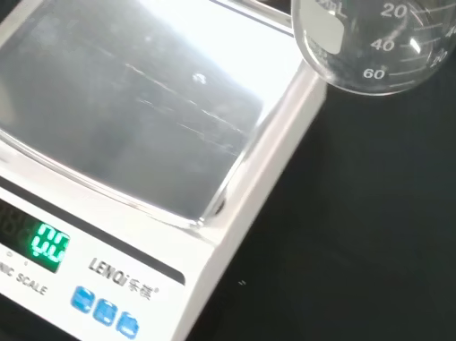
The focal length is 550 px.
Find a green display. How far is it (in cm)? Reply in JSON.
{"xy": [14, 228], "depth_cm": 33.9}
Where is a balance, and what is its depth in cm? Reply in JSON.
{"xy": [138, 125], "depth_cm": 33.0}
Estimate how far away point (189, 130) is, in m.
0.328
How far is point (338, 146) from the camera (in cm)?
40.6
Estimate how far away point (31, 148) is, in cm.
32.1
